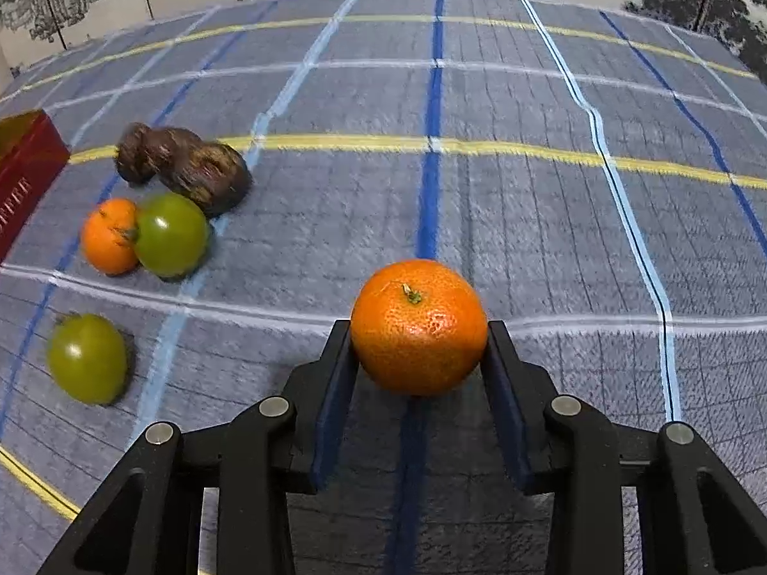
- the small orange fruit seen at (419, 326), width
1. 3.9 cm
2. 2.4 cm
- 1
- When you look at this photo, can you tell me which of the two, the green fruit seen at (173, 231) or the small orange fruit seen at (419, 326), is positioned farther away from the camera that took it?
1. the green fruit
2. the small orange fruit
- 1
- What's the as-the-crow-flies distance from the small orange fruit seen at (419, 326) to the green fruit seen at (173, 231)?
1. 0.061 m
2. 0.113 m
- 2
